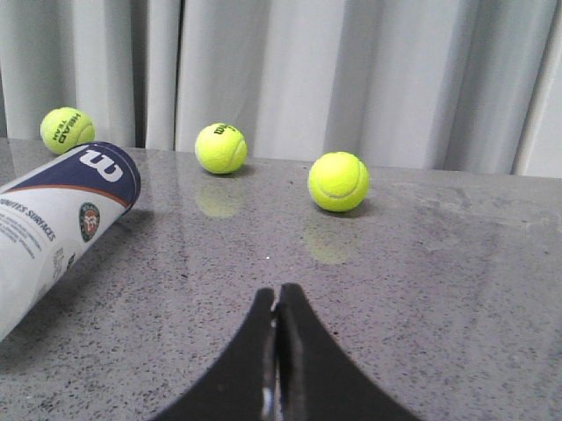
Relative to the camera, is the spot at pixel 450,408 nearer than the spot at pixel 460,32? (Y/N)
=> Y
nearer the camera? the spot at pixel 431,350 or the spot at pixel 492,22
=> the spot at pixel 431,350
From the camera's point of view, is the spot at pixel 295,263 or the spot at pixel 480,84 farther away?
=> the spot at pixel 480,84
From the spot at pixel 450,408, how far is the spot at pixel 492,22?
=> 57.5 cm
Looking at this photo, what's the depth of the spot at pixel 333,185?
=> 44.8 cm
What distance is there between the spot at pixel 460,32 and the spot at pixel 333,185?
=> 33.4 cm
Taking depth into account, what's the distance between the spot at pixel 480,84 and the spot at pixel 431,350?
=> 50.5 cm
